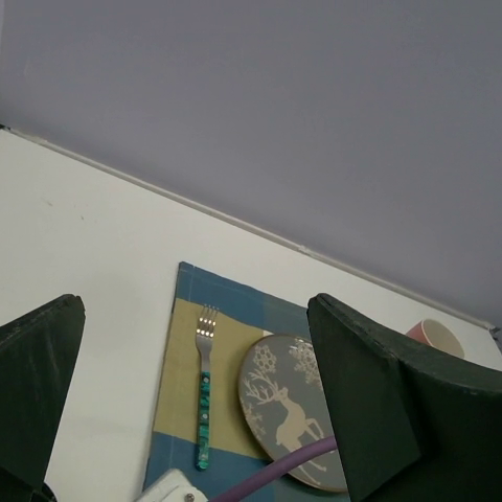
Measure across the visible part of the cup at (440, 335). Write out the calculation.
Physical span: about 7.9 cm
Edges: (414, 325), (460, 344)
Apparent span = sqrt((460 - 414)^2 + (344 - 325)^2) = 50 px
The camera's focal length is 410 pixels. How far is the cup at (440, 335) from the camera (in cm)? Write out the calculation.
Depth = focal length * physical span / apparent span = 410 * 7.9 / 50 = 64.8 cm
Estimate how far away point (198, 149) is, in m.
0.71
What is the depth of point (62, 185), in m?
0.64
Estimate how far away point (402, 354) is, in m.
0.09
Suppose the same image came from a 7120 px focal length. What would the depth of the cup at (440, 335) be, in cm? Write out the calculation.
Depth = focal length * physical span / apparent span = 7120 * 7.9 / 50 = 1125.0 cm
